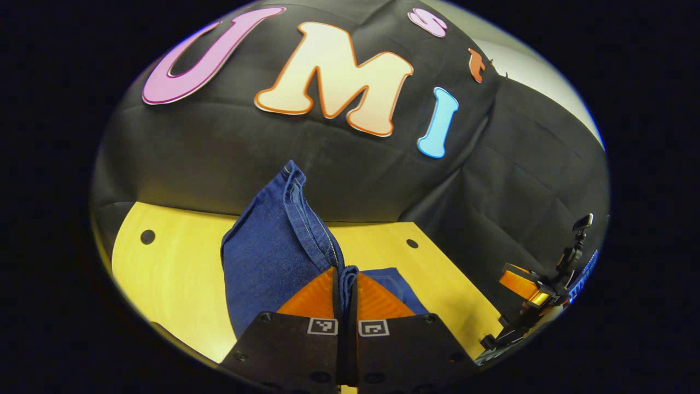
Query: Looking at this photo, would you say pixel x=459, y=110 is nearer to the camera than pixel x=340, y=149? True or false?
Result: False
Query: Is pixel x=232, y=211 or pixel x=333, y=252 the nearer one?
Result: Pixel x=333, y=252
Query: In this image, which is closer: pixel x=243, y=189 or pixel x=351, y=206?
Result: Pixel x=243, y=189
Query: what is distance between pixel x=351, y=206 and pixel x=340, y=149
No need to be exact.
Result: Approx. 222 mm
